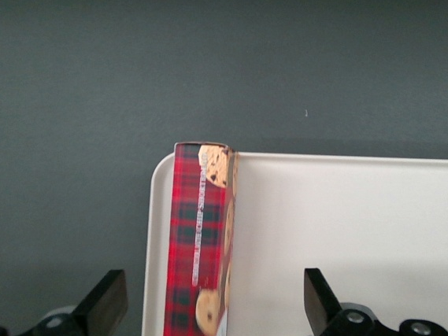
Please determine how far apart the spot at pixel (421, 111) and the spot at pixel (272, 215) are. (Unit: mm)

~172 millimetres

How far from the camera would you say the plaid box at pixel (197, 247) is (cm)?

Roughly 20 centimetres from the viewpoint.

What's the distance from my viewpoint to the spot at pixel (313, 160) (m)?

The spot at pixel (313, 160) sits about 0.28 metres away.

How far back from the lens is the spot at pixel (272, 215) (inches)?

Depth: 11 inches.

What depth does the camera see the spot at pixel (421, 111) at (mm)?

That's 281 millimetres.

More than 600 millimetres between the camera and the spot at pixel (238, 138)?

No.

